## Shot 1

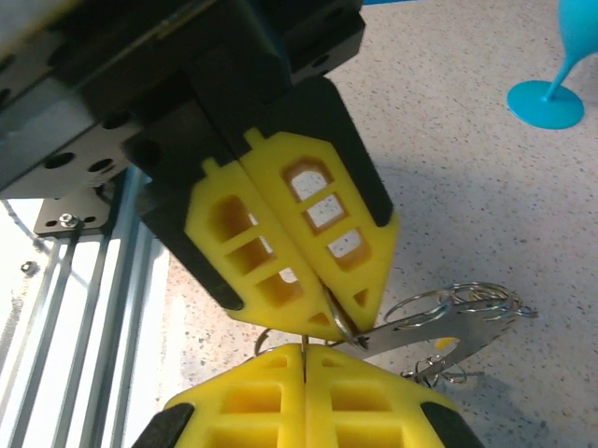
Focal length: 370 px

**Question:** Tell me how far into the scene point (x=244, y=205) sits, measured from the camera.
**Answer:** ~8.9cm

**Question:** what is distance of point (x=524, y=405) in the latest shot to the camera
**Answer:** ~23.5cm

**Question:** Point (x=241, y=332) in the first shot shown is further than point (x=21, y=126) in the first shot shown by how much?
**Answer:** ~19.7cm

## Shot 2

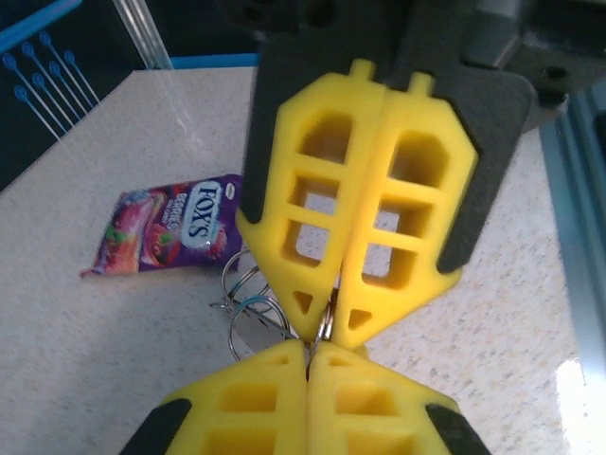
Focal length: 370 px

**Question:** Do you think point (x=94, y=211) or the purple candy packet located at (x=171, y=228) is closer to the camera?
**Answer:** The purple candy packet located at (x=171, y=228)

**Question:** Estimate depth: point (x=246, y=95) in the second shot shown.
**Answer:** ~59.3cm

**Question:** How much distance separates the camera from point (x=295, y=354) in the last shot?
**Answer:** ~8.1cm

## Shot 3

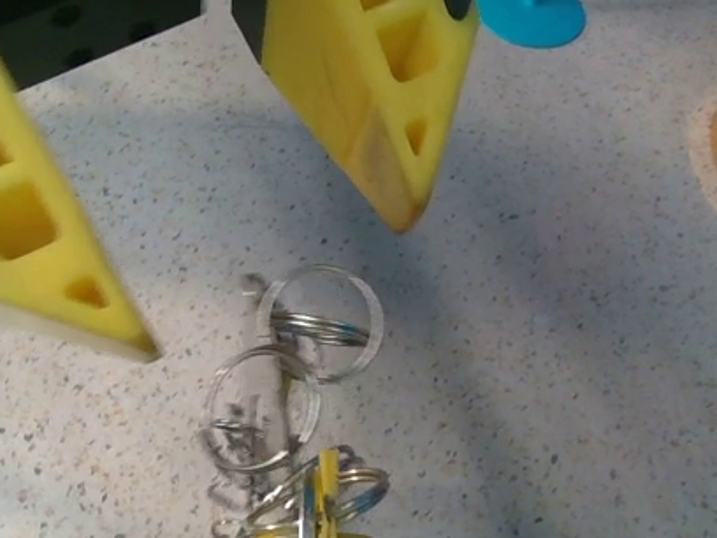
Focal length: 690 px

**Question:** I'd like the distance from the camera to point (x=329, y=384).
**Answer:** ~31.9cm

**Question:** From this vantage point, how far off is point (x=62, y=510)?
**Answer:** ~27.5cm

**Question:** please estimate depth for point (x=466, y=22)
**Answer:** ~12.7cm

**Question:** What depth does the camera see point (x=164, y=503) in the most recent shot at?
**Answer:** ~28.1cm

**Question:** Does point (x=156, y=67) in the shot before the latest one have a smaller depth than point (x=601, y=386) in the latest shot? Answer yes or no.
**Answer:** No

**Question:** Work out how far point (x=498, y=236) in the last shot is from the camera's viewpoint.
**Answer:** ~37.7cm

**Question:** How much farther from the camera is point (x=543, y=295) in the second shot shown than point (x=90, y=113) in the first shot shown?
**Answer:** 22.0cm

